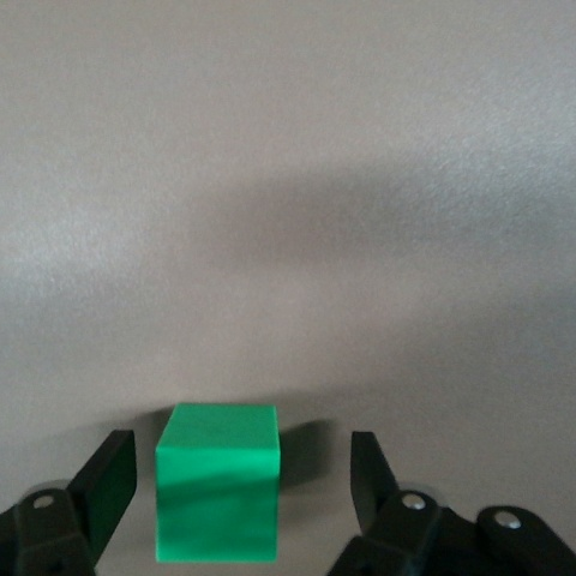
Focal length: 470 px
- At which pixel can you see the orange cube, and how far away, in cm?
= orange cube not visible
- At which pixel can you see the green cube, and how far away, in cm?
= 219,499, 13.8 centimeters
